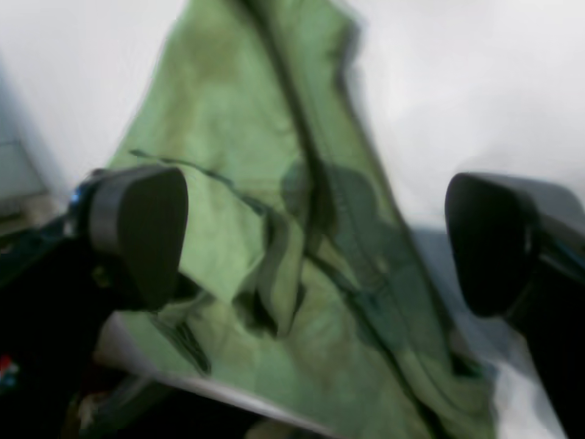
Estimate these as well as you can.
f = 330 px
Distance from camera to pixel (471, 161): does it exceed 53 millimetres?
Yes
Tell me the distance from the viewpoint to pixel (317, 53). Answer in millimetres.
That's 136 millimetres.
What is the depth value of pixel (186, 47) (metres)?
Estimated at 0.154 metres.
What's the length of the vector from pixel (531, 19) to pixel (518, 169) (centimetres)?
About 4.7 centimetres.
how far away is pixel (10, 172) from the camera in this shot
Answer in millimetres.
I'd say 618 millimetres.
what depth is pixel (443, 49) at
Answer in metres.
Maybe 0.114 metres.
